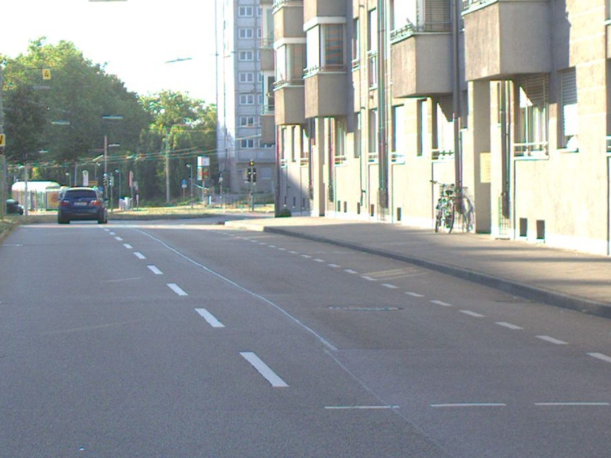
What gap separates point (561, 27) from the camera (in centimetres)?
3966

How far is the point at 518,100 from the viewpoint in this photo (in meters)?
44.6

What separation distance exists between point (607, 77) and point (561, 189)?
4.13 m

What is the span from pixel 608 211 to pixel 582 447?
23.9 metres

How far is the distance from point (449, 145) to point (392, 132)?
35.4 ft

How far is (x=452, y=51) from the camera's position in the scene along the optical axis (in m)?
49.2

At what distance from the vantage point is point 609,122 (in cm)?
3682

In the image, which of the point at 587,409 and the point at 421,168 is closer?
the point at 587,409

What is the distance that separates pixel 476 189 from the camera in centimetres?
4863

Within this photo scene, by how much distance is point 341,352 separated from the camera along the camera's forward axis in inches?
783

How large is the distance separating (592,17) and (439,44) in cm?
1147

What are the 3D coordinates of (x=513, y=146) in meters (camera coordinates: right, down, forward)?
(4.07, -1.61, 45.05)

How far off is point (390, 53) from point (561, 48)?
23564 millimetres

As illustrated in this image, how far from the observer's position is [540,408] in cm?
1551

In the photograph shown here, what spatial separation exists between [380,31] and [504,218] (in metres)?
18.2

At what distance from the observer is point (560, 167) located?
40.8 meters

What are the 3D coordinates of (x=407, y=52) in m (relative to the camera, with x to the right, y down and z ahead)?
(2.63, -4.53, 59.31)

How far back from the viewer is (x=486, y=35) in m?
42.8

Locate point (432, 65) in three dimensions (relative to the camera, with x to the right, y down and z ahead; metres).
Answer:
(2.73, -3.51, 49.56)
